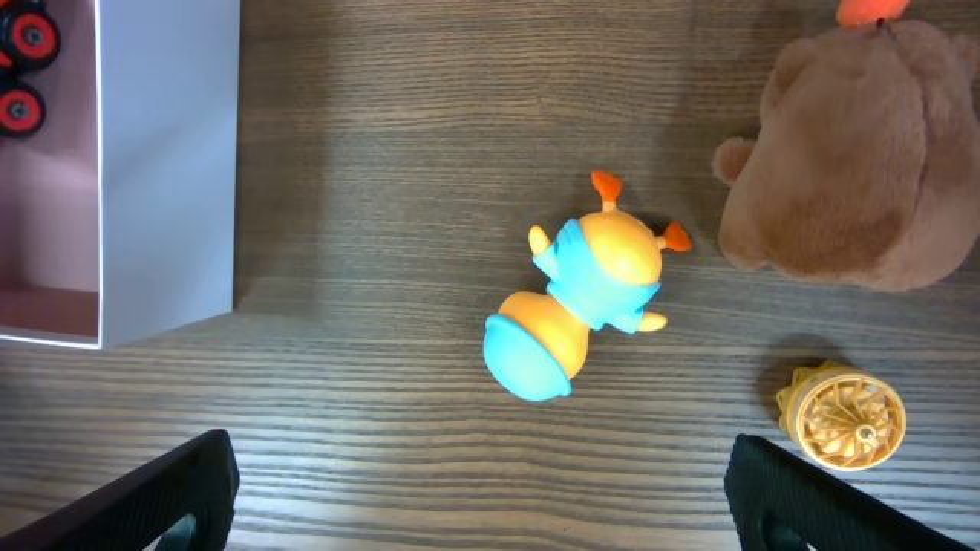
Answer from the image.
Query: Is the end effector offset to the left relative to the small yellow ridged disc?
A) Yes
B) No
Result: A)
Query: Is the end effector positioned to the right of the brown plush bear?
A) Yes
B) No
Result: B)
Query: After a forward step of 7 centimetres, would the gripper's fingertips sit beyond the small yellow ridged disc?
A) No
B) Yes
Result: A)
Query: With the small yellow ridged disc as the fixed target, is the brown plush bear moved down or up in the image?
A) up
B) down
Result: B)
